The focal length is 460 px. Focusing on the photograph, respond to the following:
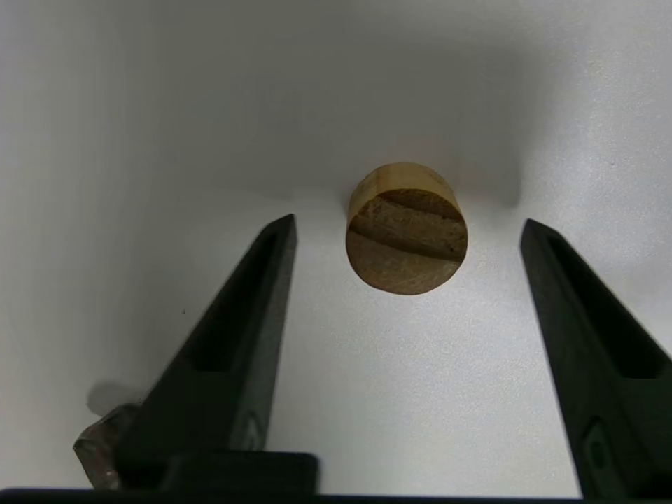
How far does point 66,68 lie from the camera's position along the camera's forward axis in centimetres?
12.9

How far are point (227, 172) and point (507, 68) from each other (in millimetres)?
86

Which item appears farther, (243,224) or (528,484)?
(528,484)

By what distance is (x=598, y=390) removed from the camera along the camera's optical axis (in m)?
0.084

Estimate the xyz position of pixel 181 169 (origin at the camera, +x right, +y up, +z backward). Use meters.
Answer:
(-0.046, 0.025, -0.141)

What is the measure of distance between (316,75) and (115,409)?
0.153 m

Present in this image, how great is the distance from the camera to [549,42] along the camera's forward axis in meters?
0.118

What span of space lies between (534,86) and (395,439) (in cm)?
14.6

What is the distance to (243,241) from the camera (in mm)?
151

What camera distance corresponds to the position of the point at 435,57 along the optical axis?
12.2 centimetres

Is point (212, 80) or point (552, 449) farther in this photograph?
point (552, 449)

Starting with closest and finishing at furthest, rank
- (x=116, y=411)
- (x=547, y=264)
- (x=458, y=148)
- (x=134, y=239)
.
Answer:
(x=547, y=264) < (x=458, y=148) < (x=134, y=239) < (x=116, y=411)

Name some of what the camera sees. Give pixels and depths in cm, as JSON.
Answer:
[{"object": "cylinder", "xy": [407, 245], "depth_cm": 11.9}]

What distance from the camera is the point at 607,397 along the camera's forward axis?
0.080 metres

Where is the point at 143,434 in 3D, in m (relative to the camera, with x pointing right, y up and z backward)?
(-0.030, -0.029, -0.074)

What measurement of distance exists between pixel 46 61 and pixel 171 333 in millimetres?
93

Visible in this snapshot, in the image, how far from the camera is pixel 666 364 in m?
0.083

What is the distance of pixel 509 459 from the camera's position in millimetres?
195
